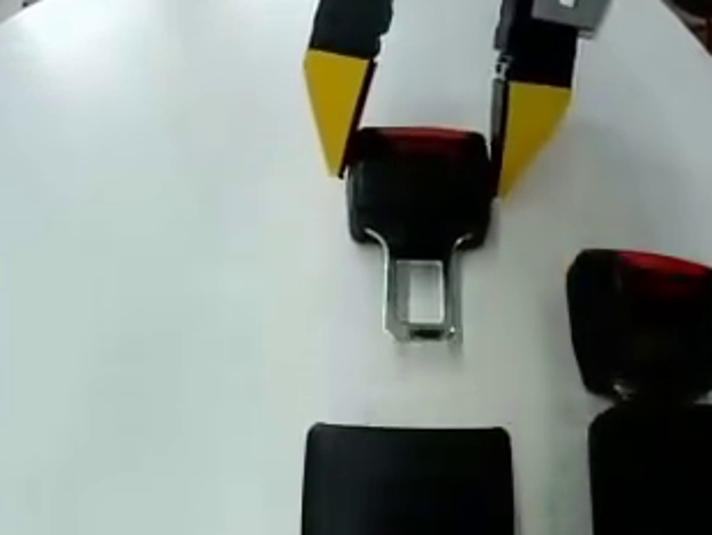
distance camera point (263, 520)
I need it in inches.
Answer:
Point (263, 520) has a depth from the camera of 5 inches.
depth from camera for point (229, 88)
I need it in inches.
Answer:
The distance from the camera to point (229, 88) is 10 inches.
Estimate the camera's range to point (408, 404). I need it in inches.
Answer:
From the viewpoint of this photo, point (408, 404) is 6 inches away.
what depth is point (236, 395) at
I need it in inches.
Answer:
Point (236, 395) sits 6 inches from the camera.
